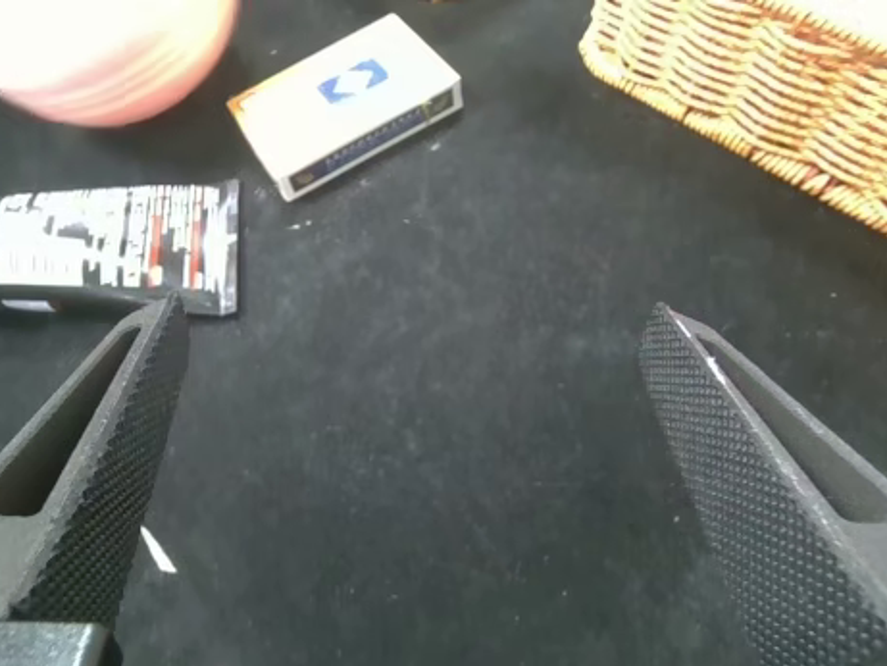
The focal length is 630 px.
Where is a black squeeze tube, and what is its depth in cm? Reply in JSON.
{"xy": [70, 251], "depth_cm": 25.8}
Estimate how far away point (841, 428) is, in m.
0.202
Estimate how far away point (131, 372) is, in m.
0.099
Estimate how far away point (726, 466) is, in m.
0.094
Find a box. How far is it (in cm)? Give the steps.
Pixel: (353, 99)
Endpoints: (257, 152), (436, 54)
Size in pixels = √((436 − 257)² + (152 − 54)²) = 204 px
Actual size ≈ 9.5 cm
Depth = focal length × actual size / size in pixels = 630 × 9.5 / 204 = 29.3 cm
